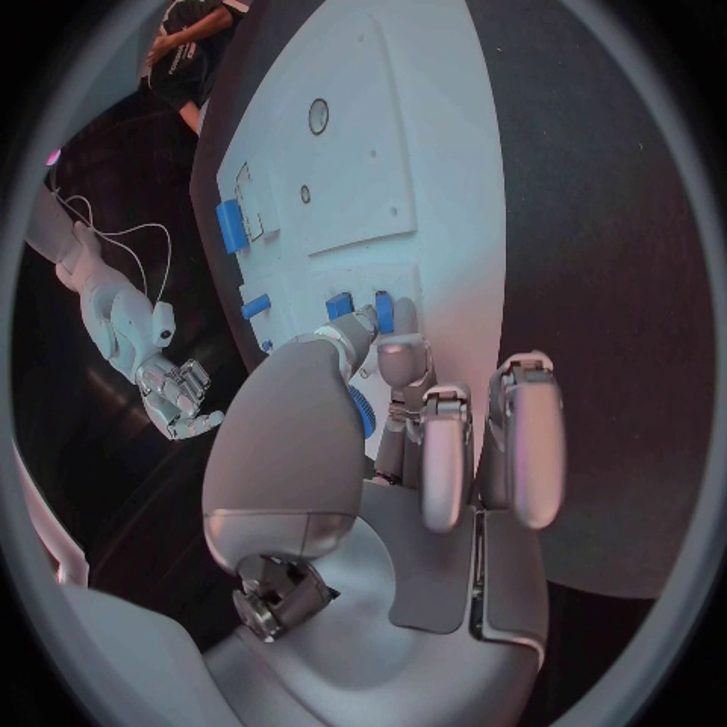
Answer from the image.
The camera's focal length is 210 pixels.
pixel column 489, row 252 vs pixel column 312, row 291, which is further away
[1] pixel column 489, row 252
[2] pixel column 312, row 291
2
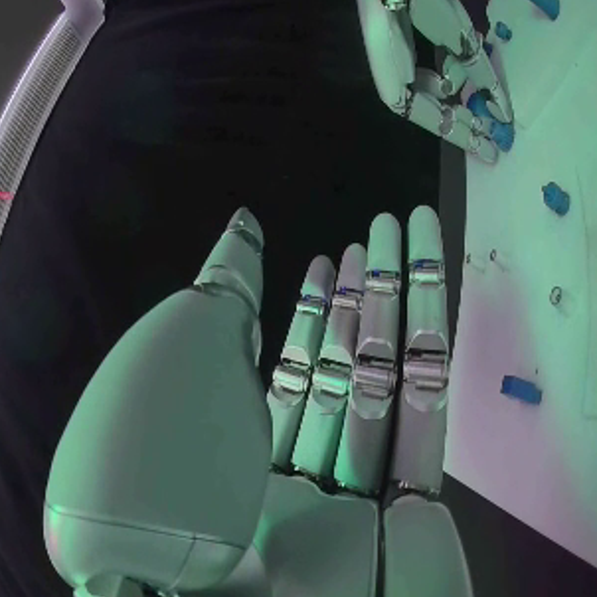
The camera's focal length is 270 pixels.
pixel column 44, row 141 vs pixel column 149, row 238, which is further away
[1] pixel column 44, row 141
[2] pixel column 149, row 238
1
